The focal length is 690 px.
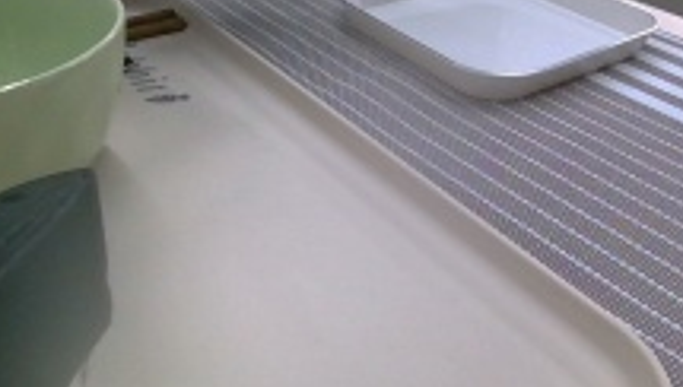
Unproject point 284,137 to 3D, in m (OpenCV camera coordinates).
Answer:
(-0.024, -0.025, 0.302)

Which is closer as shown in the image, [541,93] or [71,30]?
[71,30]

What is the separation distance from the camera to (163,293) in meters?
0.227

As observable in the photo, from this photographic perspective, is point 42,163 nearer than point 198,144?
Yes

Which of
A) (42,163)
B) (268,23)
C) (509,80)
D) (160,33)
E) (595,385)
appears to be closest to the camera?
(595,385)

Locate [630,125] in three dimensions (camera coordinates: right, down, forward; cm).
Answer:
(14.0, -3.3, 32.5)

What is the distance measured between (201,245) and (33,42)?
0.408ft

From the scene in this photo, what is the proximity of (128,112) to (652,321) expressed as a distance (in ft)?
0.767

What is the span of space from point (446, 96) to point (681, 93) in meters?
0.127

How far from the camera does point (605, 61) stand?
368 millimetres

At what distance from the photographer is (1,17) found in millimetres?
289

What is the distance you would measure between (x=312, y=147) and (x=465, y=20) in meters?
0.177

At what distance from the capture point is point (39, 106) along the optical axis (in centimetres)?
21.5

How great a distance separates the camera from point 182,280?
23.2 centimetres

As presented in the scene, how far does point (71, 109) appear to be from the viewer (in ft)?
0.753

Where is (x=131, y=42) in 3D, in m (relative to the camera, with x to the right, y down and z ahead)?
(-0.114, -0.083, 0.379)

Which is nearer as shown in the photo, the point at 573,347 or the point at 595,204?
the point at 573,347

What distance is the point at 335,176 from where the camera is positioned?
0.280 meters

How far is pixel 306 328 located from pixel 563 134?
0.167 m

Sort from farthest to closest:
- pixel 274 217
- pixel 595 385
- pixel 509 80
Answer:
pixel 509 80 → pixel 274 217 → pixel 595 385

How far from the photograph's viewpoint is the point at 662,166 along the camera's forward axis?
0.969ft

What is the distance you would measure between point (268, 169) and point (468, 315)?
10.5 centimetres

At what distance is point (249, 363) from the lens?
0.205 meters
